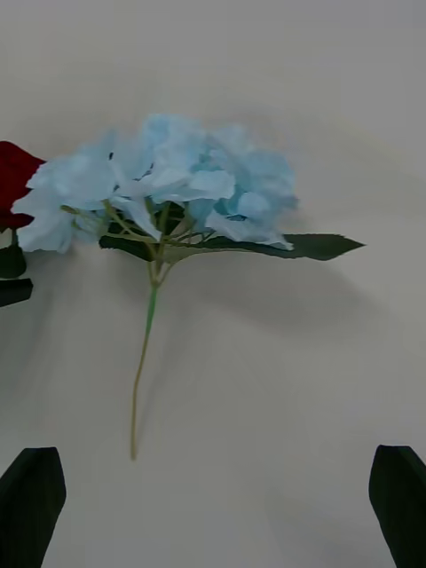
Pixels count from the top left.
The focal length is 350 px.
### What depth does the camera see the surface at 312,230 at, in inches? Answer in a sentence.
The surface at 312,230 appears at a camera distance of 9.8 inches.

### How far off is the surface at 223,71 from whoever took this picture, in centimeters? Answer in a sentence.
The surface at 223,71 lies at roughly 26.3 centimeters from the camera.

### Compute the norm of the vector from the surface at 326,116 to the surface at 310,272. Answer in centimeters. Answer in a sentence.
The real-world distance between the surface at 326,116 and the surface at 310,272 is approximately 10.9 centimeters.

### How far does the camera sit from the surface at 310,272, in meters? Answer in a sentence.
The surface at 310,272 lies at roughly 0.253 meters from the camera.

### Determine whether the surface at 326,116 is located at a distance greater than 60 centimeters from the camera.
no

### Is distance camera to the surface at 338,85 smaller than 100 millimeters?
no

